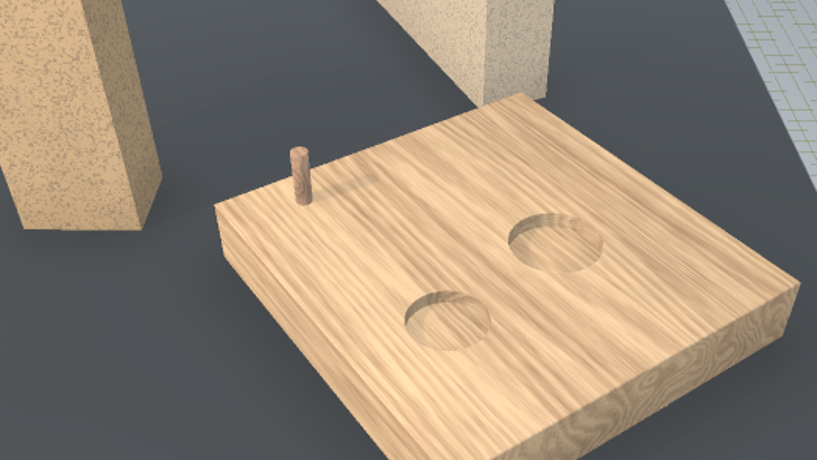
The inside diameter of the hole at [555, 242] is 4.7 centimetres.
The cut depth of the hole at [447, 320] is 0.7 centimetres.
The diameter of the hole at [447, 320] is 3.9 centimetres.
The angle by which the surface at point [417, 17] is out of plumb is 0°.
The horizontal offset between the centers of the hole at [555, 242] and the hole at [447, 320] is 7.7 centimetres.
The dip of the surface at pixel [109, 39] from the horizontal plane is 90°.
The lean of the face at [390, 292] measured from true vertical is 90°.
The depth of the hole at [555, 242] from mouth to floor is 0.9 centimetres.
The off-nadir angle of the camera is 52°.
